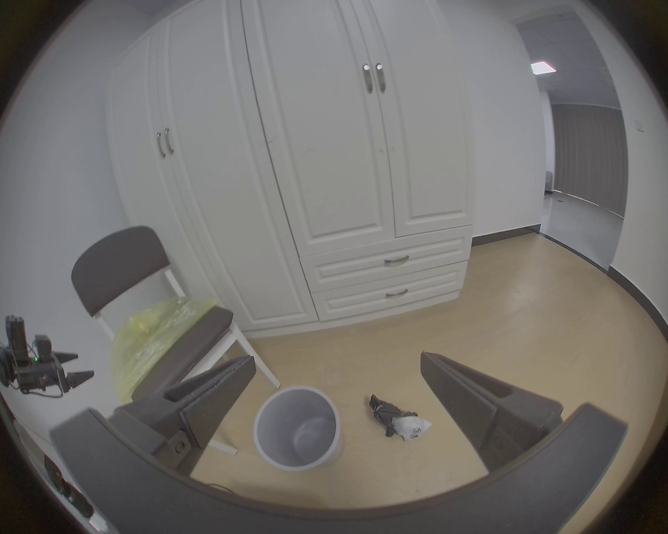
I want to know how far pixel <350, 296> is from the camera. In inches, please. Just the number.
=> 32.8
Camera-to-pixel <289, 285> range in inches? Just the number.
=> 30.8
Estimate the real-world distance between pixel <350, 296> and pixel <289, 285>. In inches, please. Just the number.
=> 11.1
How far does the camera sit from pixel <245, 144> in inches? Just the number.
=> 19.7
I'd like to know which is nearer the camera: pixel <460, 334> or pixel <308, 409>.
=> pixel <308, 409>
